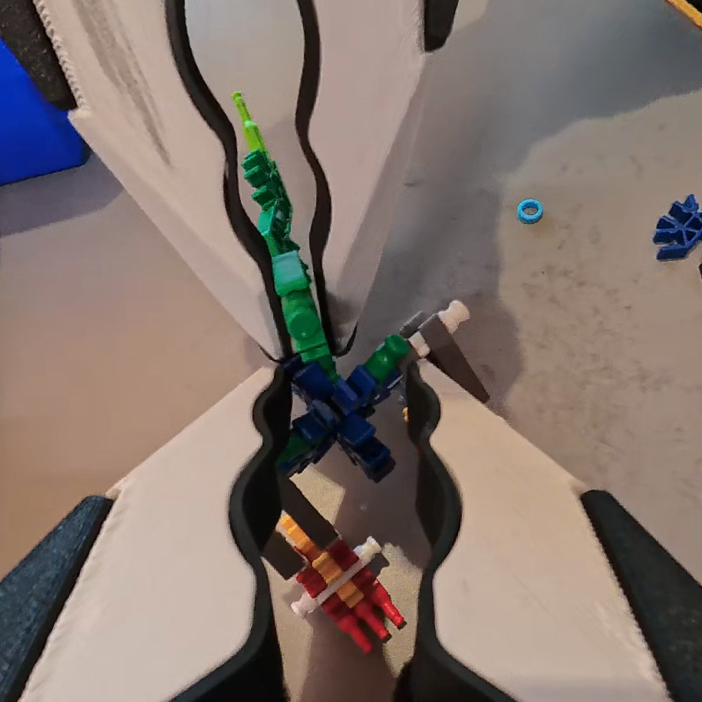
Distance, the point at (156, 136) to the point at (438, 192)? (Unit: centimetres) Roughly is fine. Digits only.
17

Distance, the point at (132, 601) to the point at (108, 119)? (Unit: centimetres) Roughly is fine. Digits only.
8

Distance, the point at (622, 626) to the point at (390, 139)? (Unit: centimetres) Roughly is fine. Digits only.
9

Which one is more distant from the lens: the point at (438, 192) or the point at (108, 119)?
point at (438, 192)

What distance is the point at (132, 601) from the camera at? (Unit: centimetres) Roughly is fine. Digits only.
7

